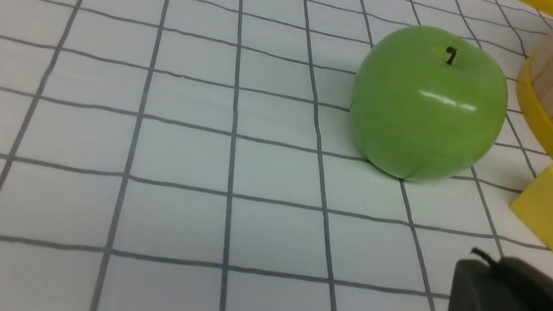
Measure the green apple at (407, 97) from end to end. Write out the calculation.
True size ≈ 7.5 cm
Endpoints: (358, 72), (495, 141)
Size in pixels = sqrt((495 - 358)^2 + (141 - 72)^2) = 153 px
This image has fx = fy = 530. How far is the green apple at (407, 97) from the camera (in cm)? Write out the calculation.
Depth = focal length * true size / size in pixels = 530 * 7.5 / 153 = 26.0 cm
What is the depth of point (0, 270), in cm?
19.4
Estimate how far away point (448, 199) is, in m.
0.292
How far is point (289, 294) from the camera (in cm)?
22.3
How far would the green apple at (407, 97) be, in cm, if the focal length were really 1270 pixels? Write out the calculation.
Depth = focal length * true size / size in pixels = 1270 * 7.5 / 153 = 62.3 cm
